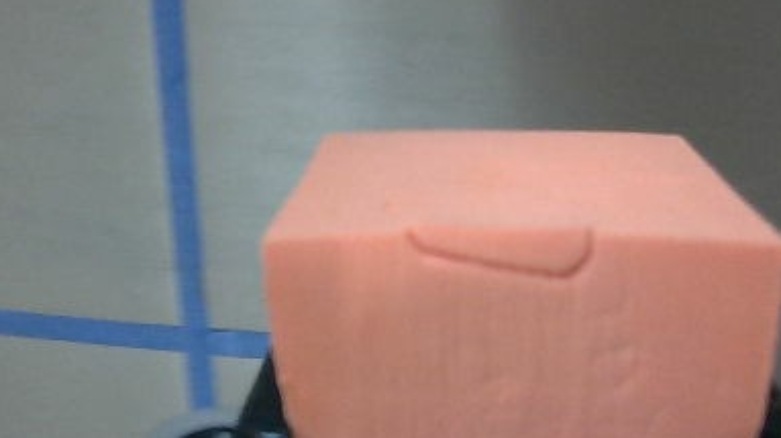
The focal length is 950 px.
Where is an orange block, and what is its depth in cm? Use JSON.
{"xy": [529, 320], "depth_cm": 11.6}
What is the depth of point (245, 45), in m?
0.289
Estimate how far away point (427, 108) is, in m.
0.288
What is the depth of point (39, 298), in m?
0.329
